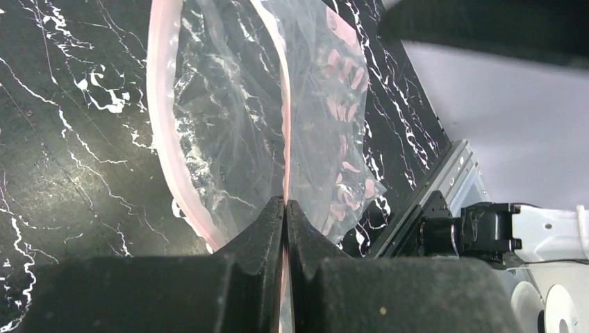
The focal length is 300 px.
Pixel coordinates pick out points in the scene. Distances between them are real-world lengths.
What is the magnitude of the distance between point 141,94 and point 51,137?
0.082 m

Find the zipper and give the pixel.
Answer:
(287,125)

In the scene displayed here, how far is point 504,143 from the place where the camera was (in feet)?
2.050

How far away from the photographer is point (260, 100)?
1.203 ft

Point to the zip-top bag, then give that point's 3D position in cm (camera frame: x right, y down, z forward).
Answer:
(229,125), at (-6.7, -4.9, 33.6)

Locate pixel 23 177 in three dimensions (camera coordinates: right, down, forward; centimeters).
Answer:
(-20.1, 0.6, 22.4)

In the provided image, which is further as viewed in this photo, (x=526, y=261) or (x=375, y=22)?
(x=375, y=22)

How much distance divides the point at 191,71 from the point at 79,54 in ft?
0.327

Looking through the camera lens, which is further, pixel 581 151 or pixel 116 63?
pixel 581 151

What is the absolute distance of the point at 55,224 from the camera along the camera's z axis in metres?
0.231

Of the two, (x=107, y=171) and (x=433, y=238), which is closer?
(x=107, y=171)

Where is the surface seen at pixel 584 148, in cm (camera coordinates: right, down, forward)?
(53.5, -3.8, 53.8)

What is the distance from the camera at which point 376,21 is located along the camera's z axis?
52.9 centimetres

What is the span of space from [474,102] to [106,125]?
65.9 centimetres

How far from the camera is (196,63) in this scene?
325mm

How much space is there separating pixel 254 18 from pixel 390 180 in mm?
319

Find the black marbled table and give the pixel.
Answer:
(70, 173)

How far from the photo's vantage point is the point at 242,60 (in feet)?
1.183

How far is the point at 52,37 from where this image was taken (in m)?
0.250

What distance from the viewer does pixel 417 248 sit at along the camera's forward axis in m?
0.491
